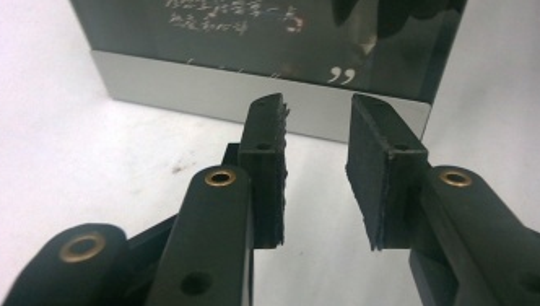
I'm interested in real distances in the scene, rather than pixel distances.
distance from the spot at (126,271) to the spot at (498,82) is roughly 18cm
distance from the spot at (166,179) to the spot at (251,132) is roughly 8cm
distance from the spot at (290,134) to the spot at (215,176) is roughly 9cm
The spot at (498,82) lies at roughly 17cm from the camera.
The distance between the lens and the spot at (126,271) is 6cm.
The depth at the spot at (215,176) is 8cm.
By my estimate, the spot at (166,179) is 16cm from the camera.
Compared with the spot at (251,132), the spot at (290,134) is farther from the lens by 8cm.
